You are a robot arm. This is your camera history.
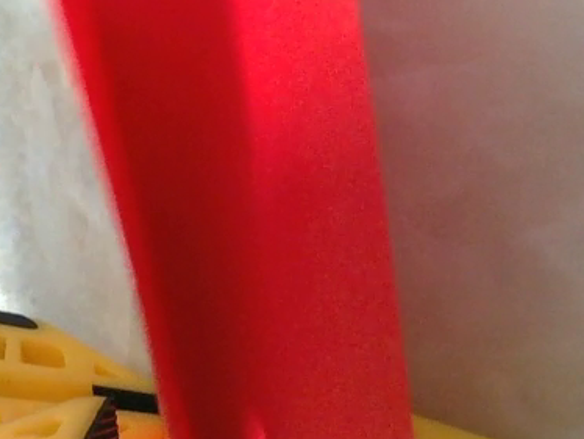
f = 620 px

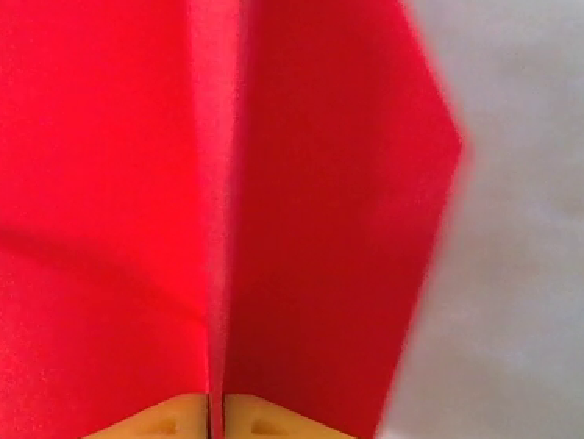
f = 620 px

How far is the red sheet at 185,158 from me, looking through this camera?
12.7 centimetres
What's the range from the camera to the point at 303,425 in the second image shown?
8.0 centimetres
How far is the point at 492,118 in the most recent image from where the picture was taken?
11.5 centimetres
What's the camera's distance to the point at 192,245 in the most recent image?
12.6 centimetres
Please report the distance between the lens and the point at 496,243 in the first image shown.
8.0 centimetres
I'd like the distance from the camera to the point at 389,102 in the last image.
11.6 centimetres
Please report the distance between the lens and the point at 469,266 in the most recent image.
11.7 centimetres
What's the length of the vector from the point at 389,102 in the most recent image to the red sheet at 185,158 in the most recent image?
4.3 centimetres
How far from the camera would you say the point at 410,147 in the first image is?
8.5 centimetres
